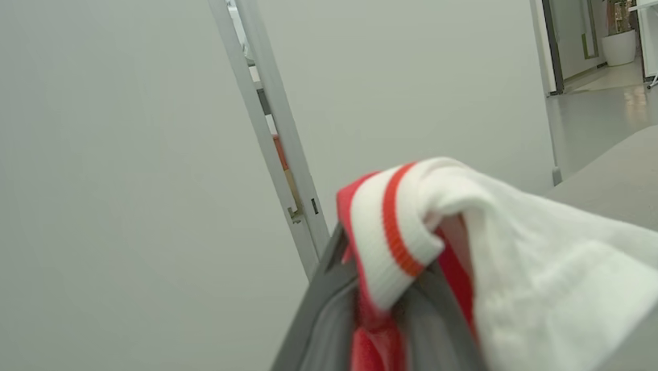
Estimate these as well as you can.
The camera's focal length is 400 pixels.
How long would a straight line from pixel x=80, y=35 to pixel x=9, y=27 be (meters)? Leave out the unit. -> 0.087
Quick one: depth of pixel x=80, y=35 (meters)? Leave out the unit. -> 0.625
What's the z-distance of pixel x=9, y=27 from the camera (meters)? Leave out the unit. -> 0.578
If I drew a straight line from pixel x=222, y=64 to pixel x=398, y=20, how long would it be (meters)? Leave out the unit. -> 0.452
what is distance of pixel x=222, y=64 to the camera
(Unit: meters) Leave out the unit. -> 0.740
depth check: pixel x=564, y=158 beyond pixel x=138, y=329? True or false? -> True.
